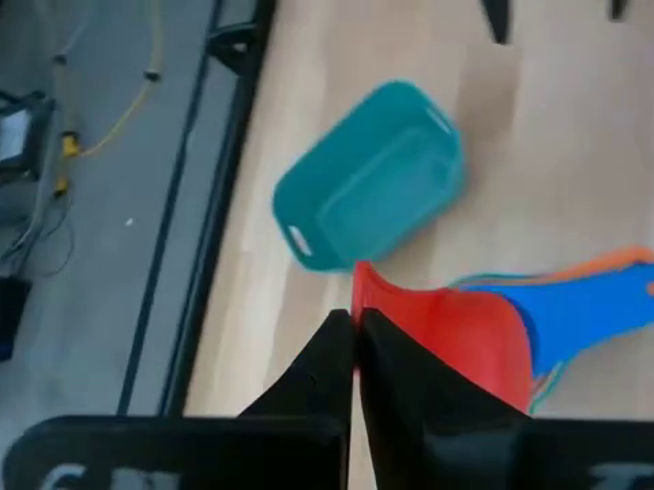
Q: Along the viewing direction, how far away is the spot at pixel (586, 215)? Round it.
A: That's 12 inches.
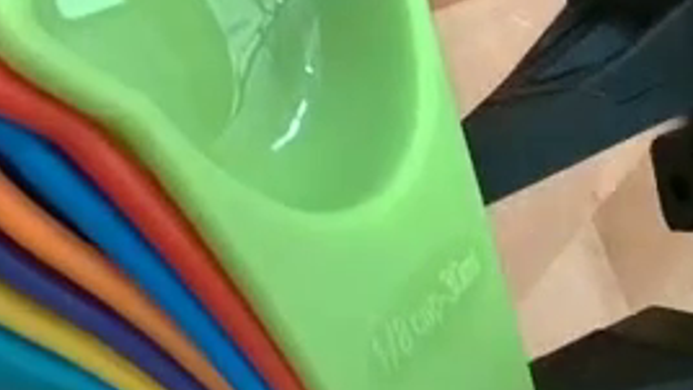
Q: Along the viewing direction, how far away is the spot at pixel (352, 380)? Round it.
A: That's 3 inches.
